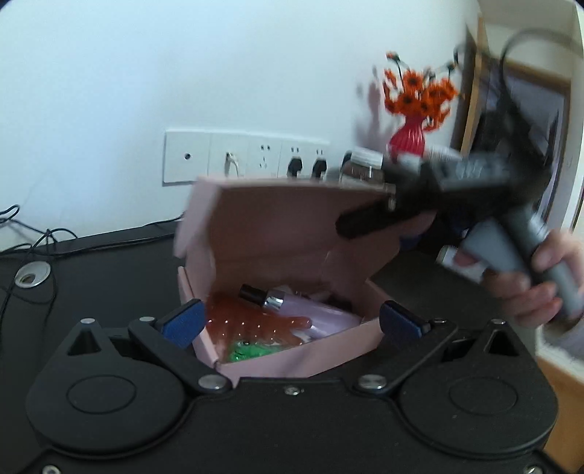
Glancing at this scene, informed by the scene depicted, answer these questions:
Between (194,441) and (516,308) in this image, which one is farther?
(516,308)

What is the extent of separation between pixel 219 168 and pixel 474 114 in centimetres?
141.7

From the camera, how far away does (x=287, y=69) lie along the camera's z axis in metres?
0.49

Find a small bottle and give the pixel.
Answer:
(263,295)

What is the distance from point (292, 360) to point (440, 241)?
0.47 meters

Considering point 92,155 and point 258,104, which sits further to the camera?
point 258,104

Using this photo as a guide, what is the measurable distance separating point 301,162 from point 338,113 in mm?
175

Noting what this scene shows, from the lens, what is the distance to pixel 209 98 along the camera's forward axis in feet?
1.37

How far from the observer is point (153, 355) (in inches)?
2.76

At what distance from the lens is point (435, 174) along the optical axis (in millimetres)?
116

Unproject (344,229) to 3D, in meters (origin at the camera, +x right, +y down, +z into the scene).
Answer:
(0.032, -0.006, 0.167)

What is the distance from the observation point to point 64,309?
0.21 meters

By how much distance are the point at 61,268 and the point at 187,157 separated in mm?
276

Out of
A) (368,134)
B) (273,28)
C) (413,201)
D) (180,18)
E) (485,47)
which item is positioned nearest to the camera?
(413,201)

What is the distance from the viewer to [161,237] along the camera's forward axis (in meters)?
0.39

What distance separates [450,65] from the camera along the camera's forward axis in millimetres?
515

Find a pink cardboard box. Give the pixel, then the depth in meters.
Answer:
[328,350], 0.204 meters

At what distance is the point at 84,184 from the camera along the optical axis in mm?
327

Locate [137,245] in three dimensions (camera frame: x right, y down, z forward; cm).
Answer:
(-22.9, 1.0, 35.6)
